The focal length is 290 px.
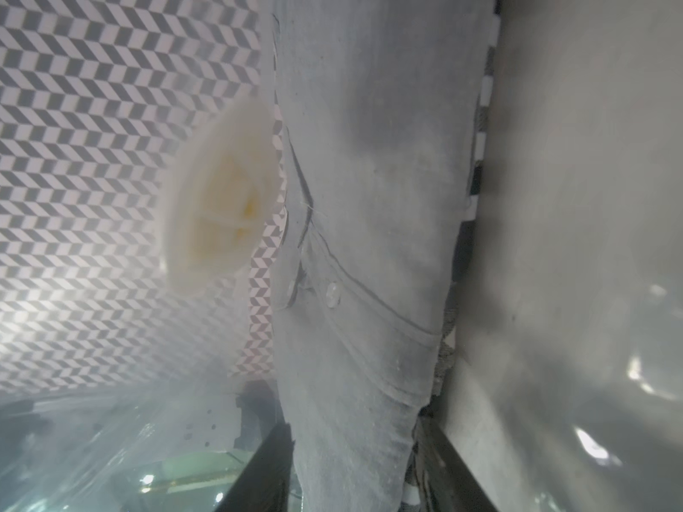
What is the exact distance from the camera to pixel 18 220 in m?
0.38

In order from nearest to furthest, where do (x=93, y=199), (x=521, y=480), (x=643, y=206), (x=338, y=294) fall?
(x=643, y=206)
(x=521, y=480)
(x=338, y=294)
(x=93, y=199)

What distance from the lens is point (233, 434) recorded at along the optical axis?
0.45m

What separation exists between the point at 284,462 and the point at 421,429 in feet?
0.13

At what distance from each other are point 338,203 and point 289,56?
10.4 cm

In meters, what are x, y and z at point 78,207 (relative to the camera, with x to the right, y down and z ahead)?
(-0.392, -0.068, 0.396)

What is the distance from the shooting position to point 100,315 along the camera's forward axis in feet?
1.55

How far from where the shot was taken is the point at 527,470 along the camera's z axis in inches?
3.15

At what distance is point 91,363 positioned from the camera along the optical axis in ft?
1.65

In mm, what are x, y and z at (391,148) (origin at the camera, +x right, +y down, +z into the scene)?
(15, -32, 94)

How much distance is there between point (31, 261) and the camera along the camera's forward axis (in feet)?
1.34

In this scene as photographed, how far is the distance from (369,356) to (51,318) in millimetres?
616

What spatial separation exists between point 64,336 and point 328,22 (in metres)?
0.64

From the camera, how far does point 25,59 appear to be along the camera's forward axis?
31.3cm

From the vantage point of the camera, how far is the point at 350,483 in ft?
0.45

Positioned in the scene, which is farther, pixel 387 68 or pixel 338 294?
pixel 338 294

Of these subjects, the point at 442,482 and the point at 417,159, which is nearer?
the point at 442,482

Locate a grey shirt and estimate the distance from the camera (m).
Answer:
(371, 177), 0.104 m
